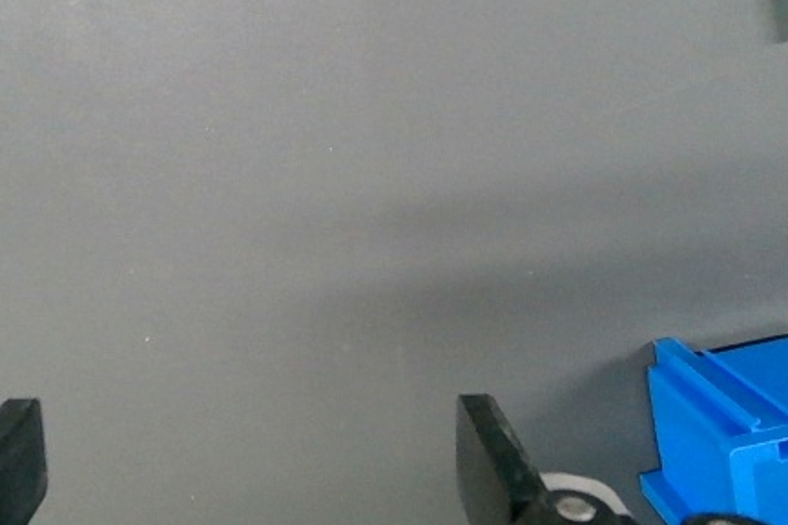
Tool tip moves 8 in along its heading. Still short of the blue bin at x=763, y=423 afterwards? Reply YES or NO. YES
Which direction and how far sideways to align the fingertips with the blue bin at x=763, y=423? right by 30.4 cm
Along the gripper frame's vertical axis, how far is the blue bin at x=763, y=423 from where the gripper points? down by 11.8 cm
